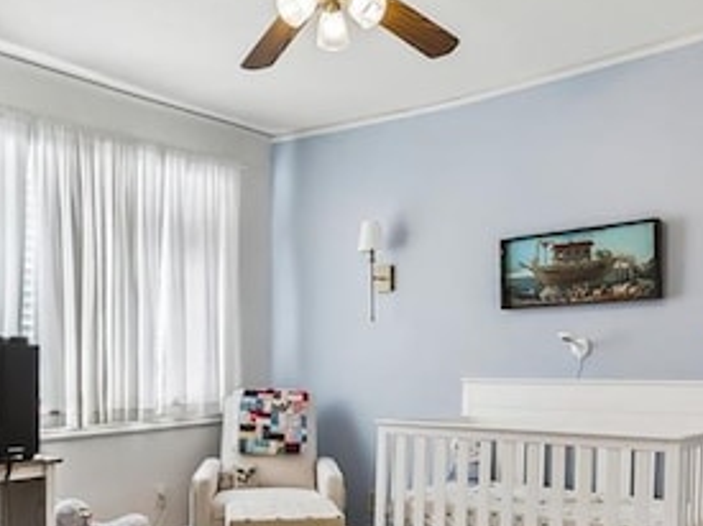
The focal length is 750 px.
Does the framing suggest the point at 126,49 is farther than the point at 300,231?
No

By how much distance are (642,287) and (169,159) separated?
256 centimetres

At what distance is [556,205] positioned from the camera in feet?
12.1

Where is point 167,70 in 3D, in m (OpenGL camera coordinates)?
(-0.88, 0.90, -3.76)

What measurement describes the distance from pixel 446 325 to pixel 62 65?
7.46 feet

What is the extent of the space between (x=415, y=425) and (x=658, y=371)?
1096mm

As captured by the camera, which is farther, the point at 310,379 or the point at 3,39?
the point at 310,379

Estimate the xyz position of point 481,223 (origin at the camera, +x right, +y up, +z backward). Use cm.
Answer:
(68, 18, -395)

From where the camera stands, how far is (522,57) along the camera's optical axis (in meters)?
3.56

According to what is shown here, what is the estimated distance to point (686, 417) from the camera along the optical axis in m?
3.09

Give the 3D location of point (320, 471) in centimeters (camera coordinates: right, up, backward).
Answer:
(-15, -107, -371)

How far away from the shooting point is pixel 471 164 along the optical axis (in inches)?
158

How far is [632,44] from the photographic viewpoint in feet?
11.2

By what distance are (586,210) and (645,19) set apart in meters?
0.83

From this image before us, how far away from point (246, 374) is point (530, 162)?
2.09 m

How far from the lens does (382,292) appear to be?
14.1 ft

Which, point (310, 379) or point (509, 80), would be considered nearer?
point (509, 80)

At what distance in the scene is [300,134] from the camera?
189 inches

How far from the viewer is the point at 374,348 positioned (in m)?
4.30

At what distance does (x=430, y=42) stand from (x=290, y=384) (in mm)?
2654

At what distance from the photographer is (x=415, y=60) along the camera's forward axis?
3.60 meters
